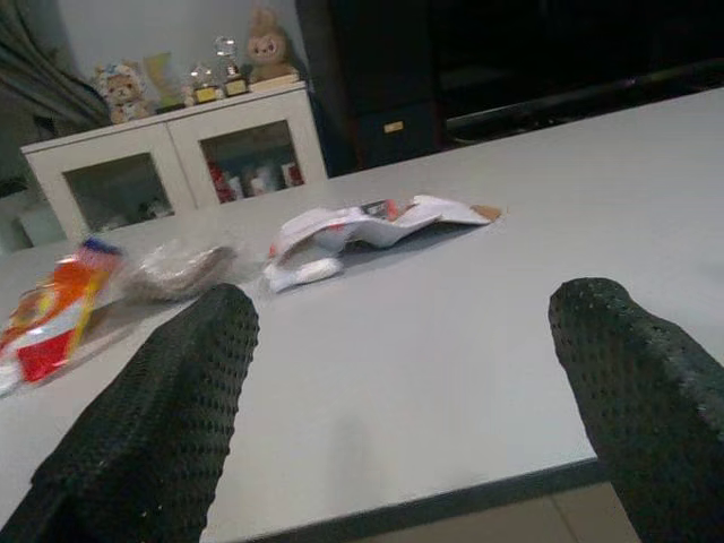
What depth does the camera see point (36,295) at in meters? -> 0.356 m.
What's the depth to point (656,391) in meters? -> 0.066 m.
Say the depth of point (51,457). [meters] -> 0.058 m.
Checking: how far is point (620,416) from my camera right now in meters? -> 0.075 m.
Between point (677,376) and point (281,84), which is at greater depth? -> Point (281,84).
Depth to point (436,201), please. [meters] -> 0.482 m.
